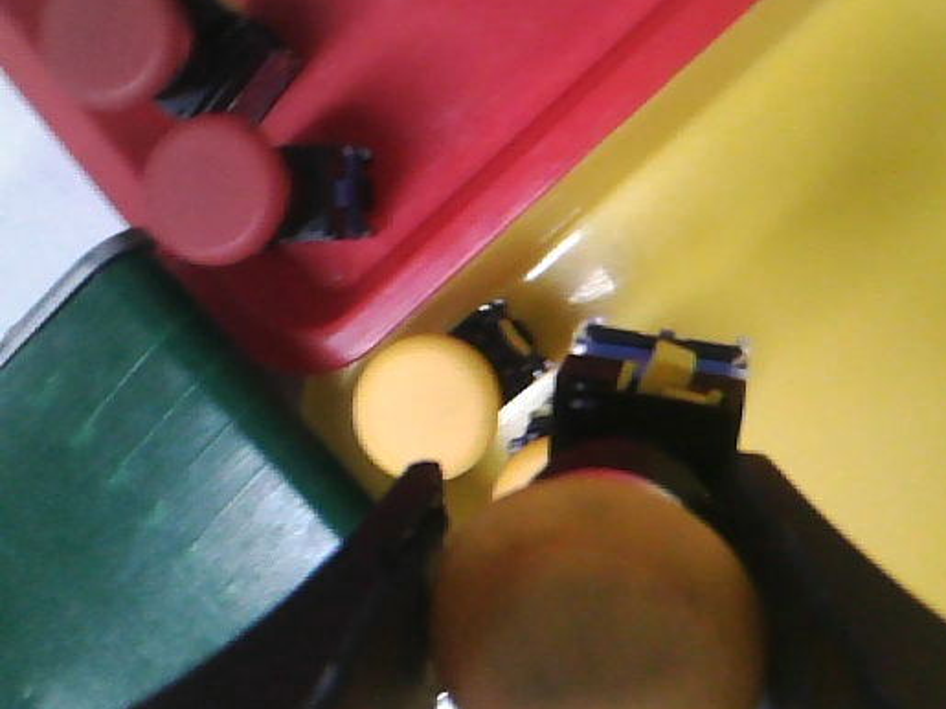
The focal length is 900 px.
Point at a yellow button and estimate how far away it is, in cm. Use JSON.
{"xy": [427, 403], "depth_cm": 23.3}
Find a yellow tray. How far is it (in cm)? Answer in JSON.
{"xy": [904, 184], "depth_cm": 28.9}
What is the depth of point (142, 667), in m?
0.257
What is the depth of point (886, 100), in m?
0.288
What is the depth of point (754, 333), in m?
0.298
